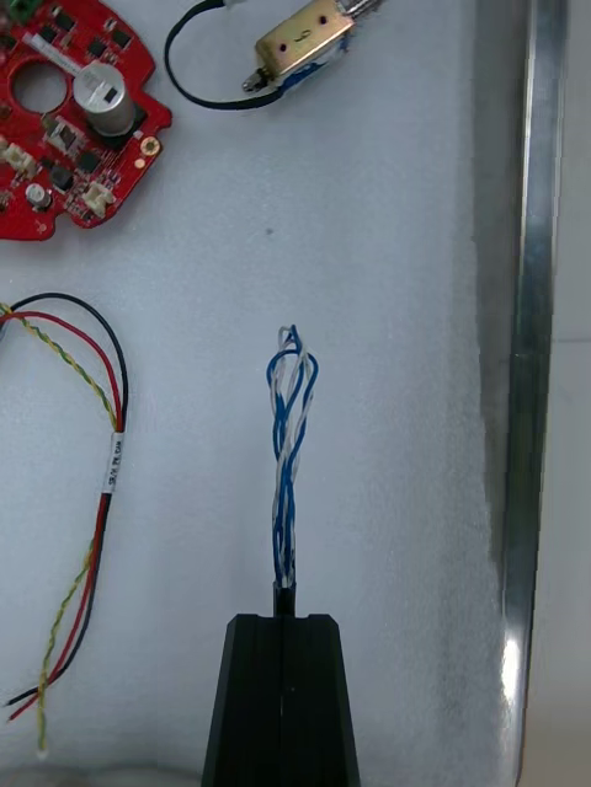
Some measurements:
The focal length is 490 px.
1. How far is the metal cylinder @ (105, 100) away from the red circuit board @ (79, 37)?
0.036 m
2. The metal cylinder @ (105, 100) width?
0.015 m
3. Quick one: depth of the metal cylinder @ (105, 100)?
0.149 m
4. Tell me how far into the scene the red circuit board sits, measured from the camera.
0.163 m
